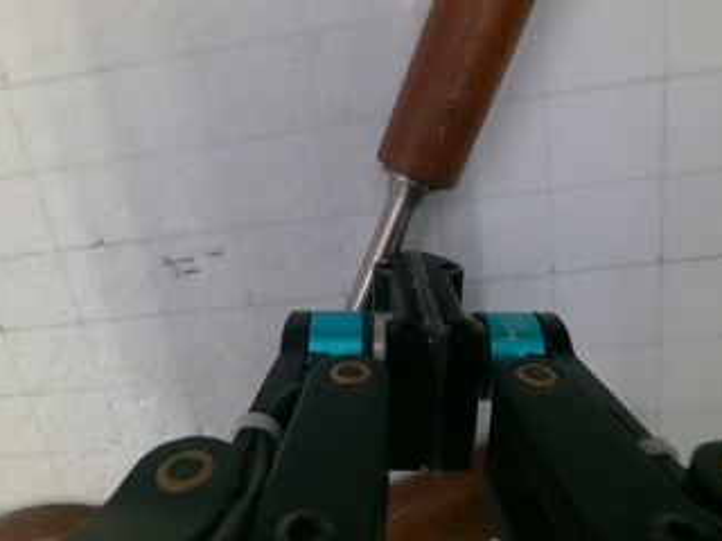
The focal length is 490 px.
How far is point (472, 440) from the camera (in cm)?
6.6
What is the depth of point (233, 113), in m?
0.108
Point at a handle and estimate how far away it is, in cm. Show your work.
Location: (472, 28)
Edge pixels: (412, 65), (493, 98)
Size in the image = √((493 − 412)² + (98 − 65)²) = 87 px
Actual size ≈ 1.6 cm
Distance from the camera = focal length × actual size / size in the image = 490 × 1.6 / 87 = 9.0 cm
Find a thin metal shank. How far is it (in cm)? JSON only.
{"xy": [407, 192], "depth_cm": 10.1}
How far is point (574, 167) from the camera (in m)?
0.106
